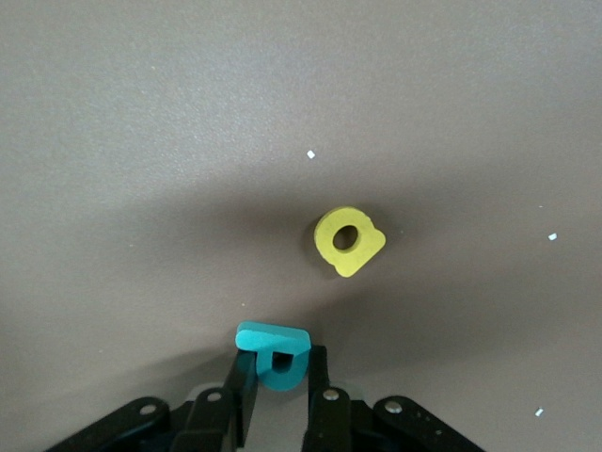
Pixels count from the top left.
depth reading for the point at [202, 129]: 139 millimetres
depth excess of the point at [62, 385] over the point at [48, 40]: 21 millimetres
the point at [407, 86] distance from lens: 144 millimetres
